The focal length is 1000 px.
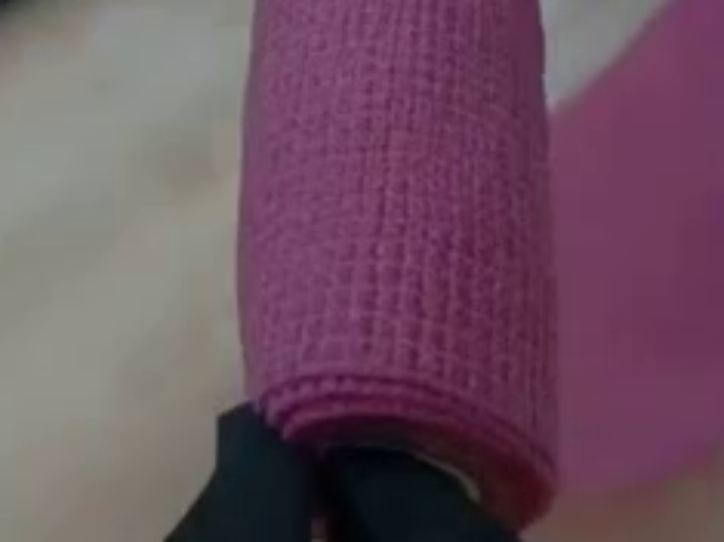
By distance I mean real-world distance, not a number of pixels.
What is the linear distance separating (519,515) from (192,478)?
137 mm

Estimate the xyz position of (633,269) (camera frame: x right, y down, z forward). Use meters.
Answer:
(0.075, 0.000, 0.296)

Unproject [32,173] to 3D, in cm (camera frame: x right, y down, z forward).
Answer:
(-11.3, -3.3, 33.1)

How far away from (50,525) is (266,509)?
0.159 m

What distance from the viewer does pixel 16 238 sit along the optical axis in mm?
303

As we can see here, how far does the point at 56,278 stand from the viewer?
289 mm

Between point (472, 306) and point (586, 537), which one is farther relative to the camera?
point (586, 537)

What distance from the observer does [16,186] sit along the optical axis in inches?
12.84

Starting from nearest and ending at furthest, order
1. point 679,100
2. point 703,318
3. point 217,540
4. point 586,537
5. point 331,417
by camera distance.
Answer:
1. point 217,540
2. point 331,417
3. point 586,537
4. point 703,318
5. point 679,100

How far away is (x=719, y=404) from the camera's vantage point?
10.07 inches

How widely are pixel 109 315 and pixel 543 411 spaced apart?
0.189 m

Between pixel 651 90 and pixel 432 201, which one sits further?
pixel 651 90

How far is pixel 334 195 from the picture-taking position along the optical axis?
11.3 cm

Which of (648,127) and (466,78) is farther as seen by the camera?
(648,127)

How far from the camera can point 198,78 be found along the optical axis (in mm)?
383

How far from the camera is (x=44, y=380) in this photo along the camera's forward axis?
0.840 ft

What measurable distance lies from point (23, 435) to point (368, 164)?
161 mm

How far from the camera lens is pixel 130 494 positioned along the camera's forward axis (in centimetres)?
22.8

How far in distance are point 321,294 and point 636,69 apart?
30.8 centimetres

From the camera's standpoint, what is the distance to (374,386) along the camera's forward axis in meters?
0.100

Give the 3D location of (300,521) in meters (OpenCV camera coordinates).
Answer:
(-0.005, 0.020, 0.078)

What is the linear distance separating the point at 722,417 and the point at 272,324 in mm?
175

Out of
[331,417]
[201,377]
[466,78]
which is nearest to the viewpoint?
[331,417]
